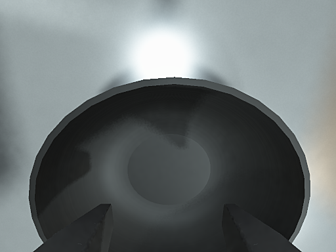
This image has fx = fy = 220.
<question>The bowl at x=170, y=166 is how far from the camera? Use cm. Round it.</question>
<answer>16 centimetres</answer>
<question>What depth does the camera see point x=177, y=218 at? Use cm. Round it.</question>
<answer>17 centimetres</answer>
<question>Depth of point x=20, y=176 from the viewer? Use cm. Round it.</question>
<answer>16 centimetres</answer>
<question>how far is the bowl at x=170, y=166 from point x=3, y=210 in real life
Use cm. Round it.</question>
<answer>14 centimetres</answer>
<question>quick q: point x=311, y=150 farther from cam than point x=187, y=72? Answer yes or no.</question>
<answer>yes</answer>
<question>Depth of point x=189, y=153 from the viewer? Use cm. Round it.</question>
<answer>16 centimetres</answer>
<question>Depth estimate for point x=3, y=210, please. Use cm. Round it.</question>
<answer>17 centimetres</answer>
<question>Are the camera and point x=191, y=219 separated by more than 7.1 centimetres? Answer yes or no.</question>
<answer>yes</answer>
